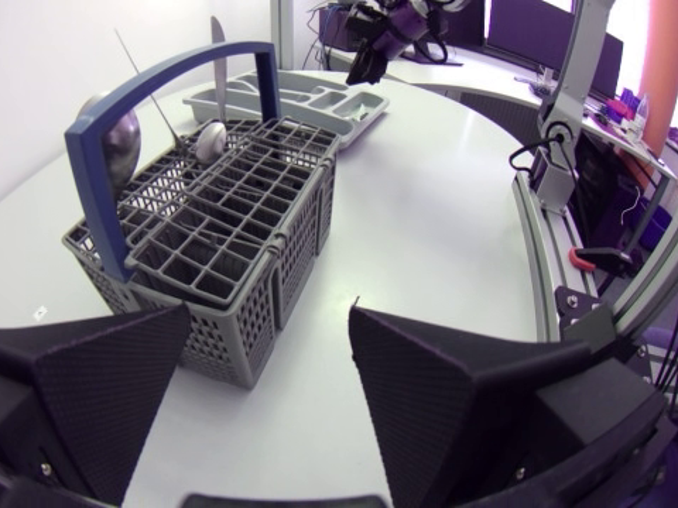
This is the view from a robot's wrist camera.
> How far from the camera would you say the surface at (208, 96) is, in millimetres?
584 mm
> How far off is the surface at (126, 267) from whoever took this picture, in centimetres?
14.2 cm
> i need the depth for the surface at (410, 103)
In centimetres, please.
75.0 cm
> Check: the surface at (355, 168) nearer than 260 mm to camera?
no
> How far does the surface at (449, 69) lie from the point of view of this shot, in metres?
1.199 m
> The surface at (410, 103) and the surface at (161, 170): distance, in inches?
27.5 in
